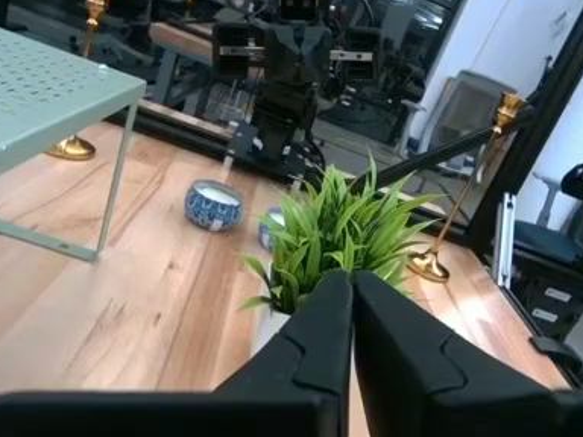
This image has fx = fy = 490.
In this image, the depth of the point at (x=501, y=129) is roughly 745 millimeters.
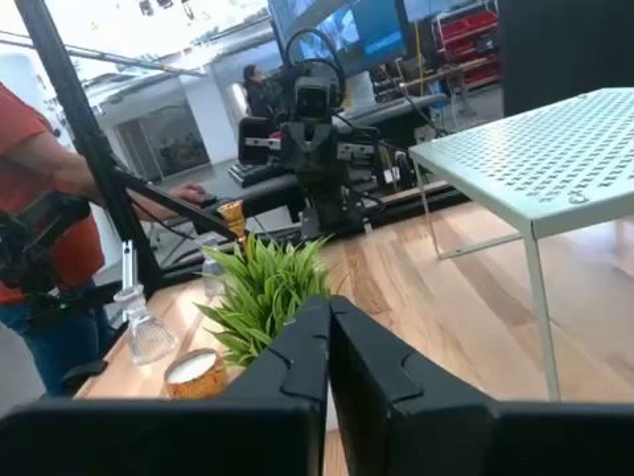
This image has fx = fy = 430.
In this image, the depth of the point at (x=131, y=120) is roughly 4142 millimeters.
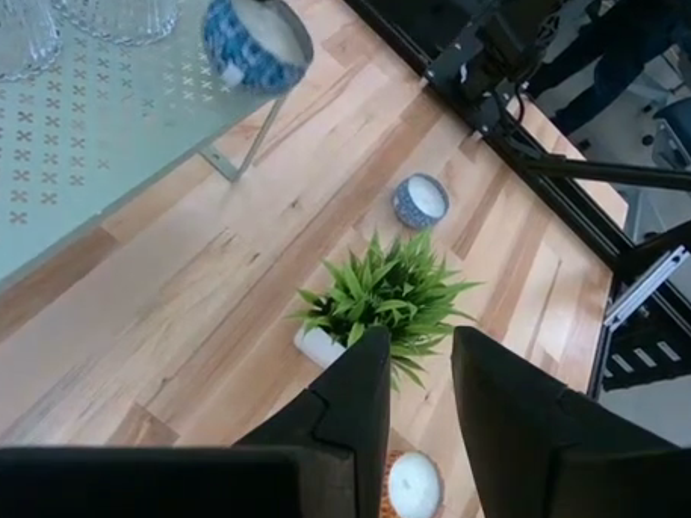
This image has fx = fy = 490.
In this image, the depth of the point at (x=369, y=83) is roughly 651 millimeters.
